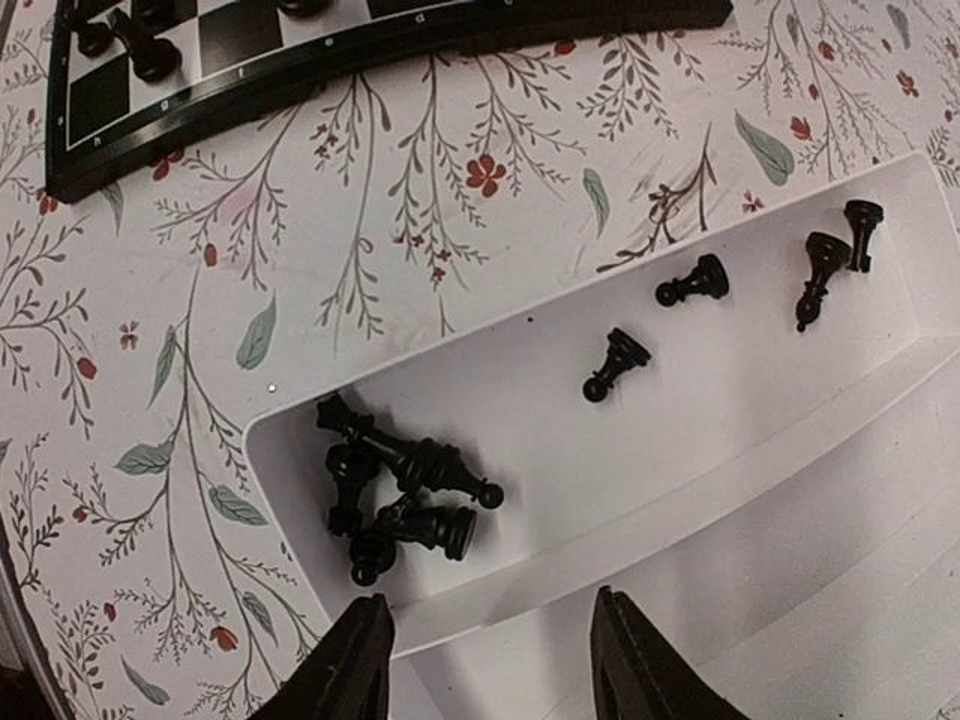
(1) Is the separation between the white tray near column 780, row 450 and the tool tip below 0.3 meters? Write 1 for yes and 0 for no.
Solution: 1
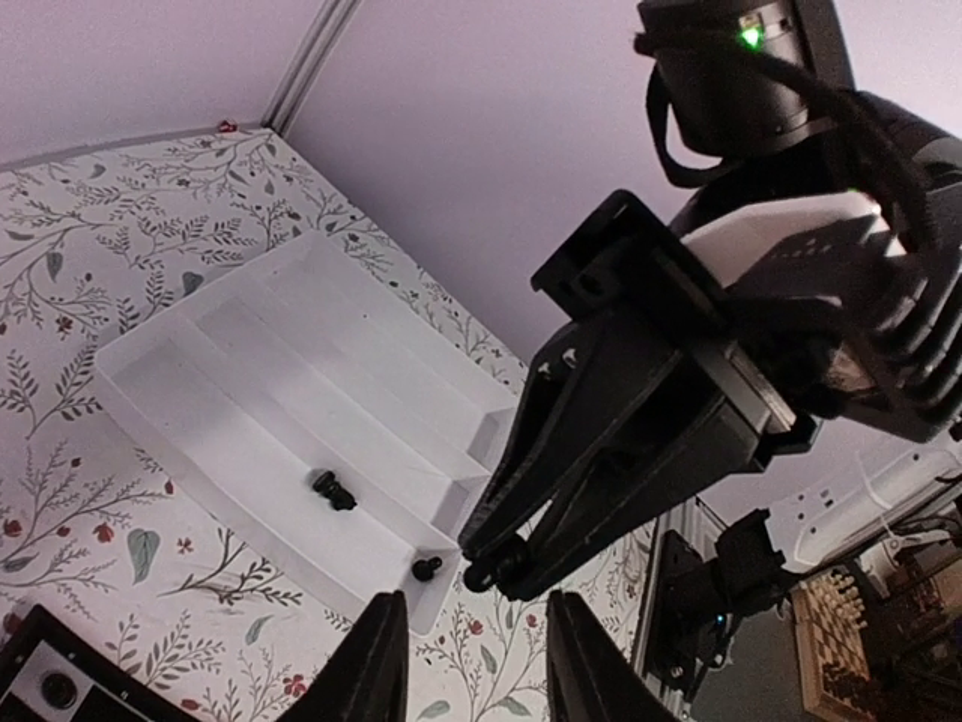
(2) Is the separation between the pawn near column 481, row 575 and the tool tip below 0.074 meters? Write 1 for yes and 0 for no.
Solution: 1
